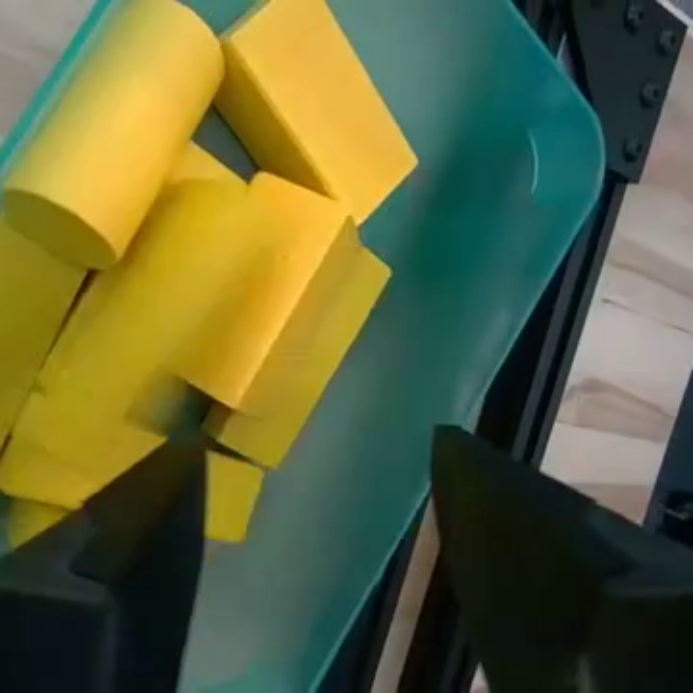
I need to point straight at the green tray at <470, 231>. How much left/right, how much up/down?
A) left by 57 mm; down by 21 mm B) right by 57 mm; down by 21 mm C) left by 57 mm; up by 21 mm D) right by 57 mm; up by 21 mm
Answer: D) right by 57 mm; up by 21 mm
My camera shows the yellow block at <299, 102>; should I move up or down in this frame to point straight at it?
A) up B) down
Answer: A) up
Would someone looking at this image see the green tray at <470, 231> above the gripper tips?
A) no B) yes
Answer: B) yes
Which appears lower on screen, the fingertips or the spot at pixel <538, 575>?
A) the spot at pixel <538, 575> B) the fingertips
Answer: A) the spot at pixel <538, 575>
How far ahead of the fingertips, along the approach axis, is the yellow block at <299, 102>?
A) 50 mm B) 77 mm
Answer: B) 77 mm
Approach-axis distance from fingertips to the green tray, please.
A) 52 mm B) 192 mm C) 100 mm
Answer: C) 100 mm
